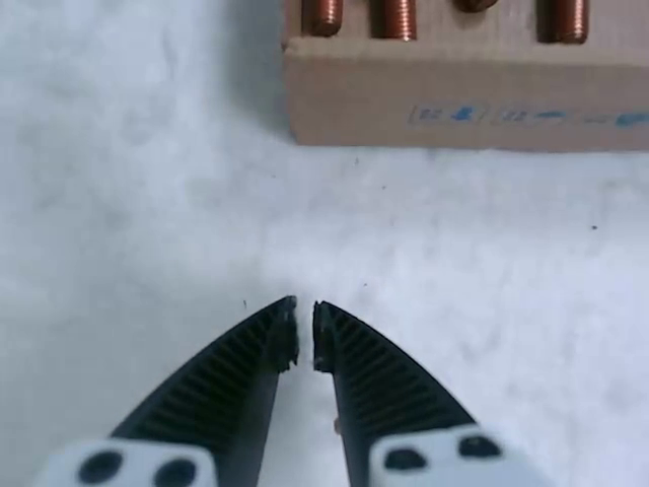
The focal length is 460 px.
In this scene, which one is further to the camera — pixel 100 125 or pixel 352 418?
pixel 100 125

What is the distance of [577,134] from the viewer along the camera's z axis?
0.135 metres

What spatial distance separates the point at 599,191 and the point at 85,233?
163 mm

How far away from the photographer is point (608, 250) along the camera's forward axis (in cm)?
14.4

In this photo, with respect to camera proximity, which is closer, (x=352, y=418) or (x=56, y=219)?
(x=352, y=418)

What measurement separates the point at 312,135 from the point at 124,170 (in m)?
0.062

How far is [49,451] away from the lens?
134 millimetres

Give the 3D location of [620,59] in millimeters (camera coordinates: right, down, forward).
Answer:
(62, -40, 100)

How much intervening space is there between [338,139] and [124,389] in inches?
3.91

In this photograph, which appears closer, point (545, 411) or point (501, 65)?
point (501, 65)

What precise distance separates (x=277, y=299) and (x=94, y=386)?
0.059 meters

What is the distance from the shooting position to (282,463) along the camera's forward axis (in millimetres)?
135

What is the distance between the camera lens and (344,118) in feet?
0.420

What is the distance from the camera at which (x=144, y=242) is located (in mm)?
143

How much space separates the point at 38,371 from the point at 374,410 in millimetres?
108

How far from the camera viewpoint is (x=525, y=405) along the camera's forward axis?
13.6cm

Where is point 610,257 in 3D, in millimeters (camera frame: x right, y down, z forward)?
(86, 4, 143)

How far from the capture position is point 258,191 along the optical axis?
5.73 inches

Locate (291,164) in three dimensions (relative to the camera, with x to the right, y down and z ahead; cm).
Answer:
(-1.4, -2.5, 14.7)

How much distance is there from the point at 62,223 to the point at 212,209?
0.047m

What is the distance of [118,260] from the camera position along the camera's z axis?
142mm
